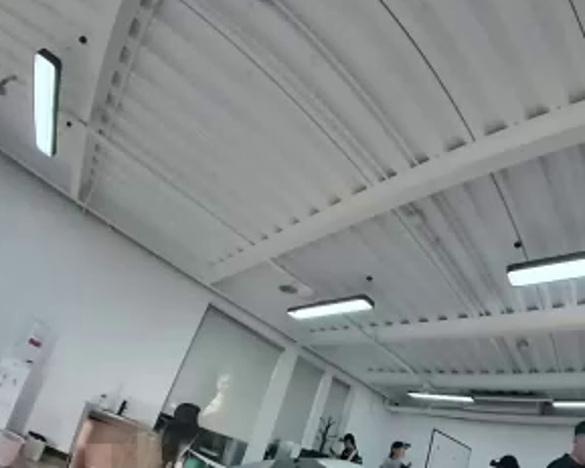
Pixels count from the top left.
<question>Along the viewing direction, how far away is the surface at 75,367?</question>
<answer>about 2866 mm</answer>
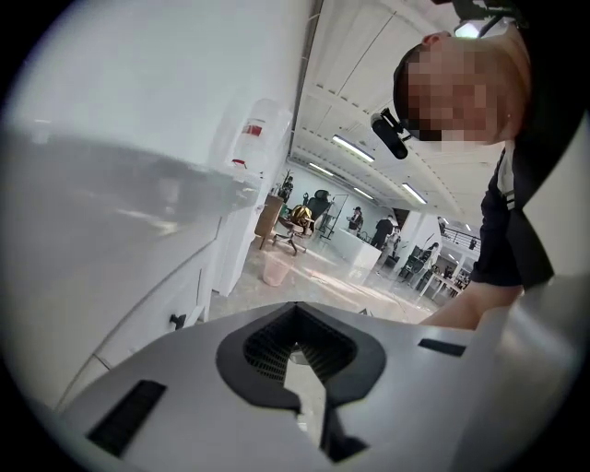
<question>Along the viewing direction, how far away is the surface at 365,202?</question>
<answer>about 5613 mm</answer>
